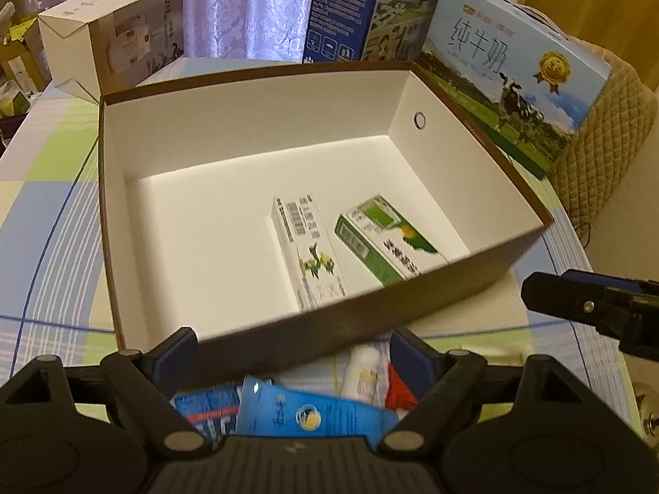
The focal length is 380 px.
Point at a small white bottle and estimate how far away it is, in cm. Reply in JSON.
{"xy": [359, 385], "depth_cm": 26.8}
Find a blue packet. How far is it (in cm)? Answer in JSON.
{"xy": [273, 411], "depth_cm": 23.7}
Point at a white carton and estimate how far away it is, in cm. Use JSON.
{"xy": [113, 35], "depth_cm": 38.4}
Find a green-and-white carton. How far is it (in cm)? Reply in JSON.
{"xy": [393, 249], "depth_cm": 32.9}
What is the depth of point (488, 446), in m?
0.06
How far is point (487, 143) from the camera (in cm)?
30.8
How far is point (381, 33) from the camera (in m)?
0.40
